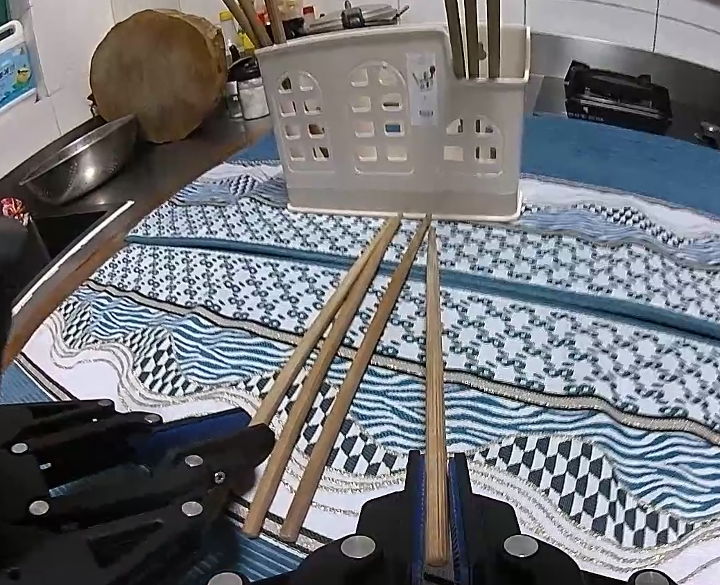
Query: Depth check: is the spot at <245, 509> in front of the spot at <701, 262> from the camera's point of view? Yes or no?
Result: Yes
Query: Depth ordering question: the spot at <329, 211> in front of the spot at <249, 377> relative to the camera? Yes or no?
Result: No
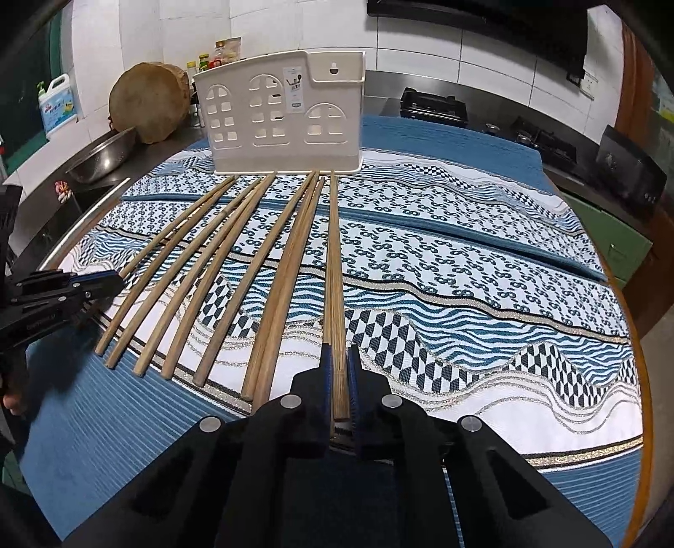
Query: Depth check: is the spot at <188, 334> in front of the spot at <416, 219> from the camera's point of view? Yes or no?
Result: Yes
Query: Depth ordering question: the spot at <148, 265> in front of the spot at <472, 296> relative to the camera? Yes or no?
Result: No
